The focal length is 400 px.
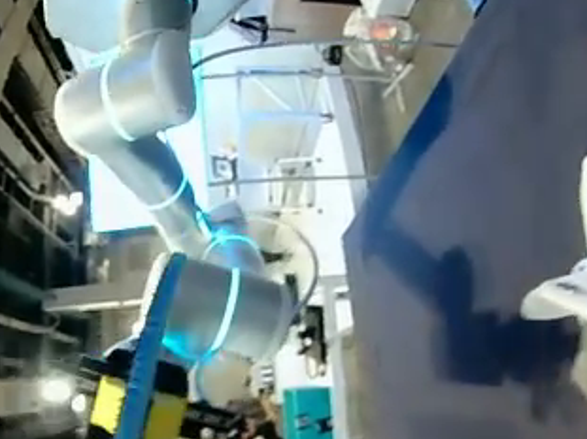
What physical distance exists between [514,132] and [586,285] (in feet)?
0.973

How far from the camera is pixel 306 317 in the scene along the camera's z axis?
1.765m

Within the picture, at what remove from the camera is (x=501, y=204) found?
0.459 metres

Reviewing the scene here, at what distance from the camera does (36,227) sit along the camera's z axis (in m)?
6.077

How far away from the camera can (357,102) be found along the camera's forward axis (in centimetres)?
316.9

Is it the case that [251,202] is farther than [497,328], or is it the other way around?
[251,202]

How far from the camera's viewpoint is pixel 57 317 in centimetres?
644.9

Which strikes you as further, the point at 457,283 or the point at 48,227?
the point at 48,227

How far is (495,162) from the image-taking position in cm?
46.9

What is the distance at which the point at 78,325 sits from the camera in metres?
7.110

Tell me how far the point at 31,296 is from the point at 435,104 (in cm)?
712.8

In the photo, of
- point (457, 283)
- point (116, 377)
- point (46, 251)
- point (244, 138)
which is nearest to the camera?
point (116, 377)

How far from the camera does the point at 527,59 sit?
38.1 centimetres

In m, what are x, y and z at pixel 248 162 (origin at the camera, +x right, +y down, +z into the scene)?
(-0.430, -0.560, 3.864)

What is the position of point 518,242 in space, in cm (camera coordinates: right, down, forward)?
(26.9, 1.3, 42.6)

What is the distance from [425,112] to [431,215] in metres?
0.179

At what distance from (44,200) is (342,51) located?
19.135 ft

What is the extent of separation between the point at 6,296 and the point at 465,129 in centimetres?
678.1

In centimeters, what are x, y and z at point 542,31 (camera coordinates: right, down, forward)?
(27.2, -22.9, 34.6)

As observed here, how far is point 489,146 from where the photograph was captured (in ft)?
1.563

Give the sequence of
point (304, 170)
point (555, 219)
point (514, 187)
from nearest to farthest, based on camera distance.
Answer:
point (555, 219), point (514, 187), point (304, 170)

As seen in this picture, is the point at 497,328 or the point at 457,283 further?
the point at 457,283

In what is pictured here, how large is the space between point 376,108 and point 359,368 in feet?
7.195
